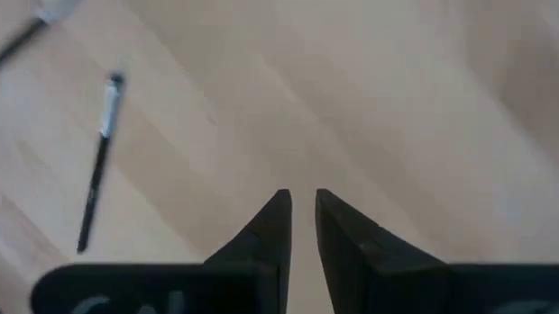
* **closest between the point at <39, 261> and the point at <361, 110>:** the point at <361, 110>
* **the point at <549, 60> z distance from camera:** 0.197 metres
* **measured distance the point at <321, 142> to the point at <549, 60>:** 0.159 metres
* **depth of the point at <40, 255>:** 0.249 metres
